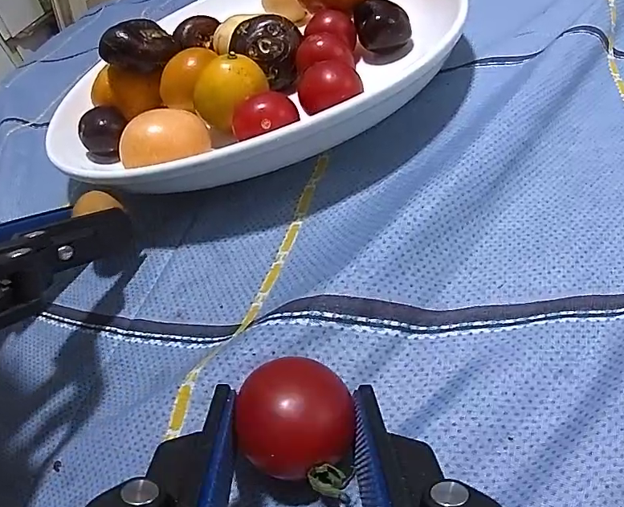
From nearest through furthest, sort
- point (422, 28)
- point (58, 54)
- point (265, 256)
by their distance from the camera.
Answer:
point (265, 256)
point (422, 28)
point (58, 54)

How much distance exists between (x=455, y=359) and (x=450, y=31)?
0.473 feet

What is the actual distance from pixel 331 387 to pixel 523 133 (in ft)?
0.452

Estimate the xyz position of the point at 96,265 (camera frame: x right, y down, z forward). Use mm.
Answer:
(-101, 5, 218)

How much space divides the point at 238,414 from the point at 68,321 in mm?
123

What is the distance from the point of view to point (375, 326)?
0.147m

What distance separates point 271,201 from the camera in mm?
208

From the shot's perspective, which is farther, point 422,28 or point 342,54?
point 422,28

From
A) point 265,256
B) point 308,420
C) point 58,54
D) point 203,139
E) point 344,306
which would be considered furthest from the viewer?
point 58,54

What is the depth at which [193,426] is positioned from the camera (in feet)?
0.452

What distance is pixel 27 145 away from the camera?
35.1 cm

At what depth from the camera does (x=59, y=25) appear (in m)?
1.400

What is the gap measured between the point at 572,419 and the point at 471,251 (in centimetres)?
6.7

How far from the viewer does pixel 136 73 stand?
257mm

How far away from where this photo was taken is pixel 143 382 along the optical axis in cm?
16.2

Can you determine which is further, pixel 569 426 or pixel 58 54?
pixel 58 54

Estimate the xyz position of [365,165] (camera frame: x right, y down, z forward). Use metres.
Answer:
(0.023, -0.038, 0.208)

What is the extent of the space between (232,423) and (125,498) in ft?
0.136

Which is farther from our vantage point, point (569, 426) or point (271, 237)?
point (271, 237)

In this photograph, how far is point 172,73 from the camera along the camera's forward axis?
0.246m

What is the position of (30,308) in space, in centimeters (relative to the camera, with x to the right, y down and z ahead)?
(-7.7, 1.5, 12.0)

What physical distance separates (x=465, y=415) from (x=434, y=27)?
0.207 metres

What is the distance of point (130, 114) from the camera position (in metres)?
0.269
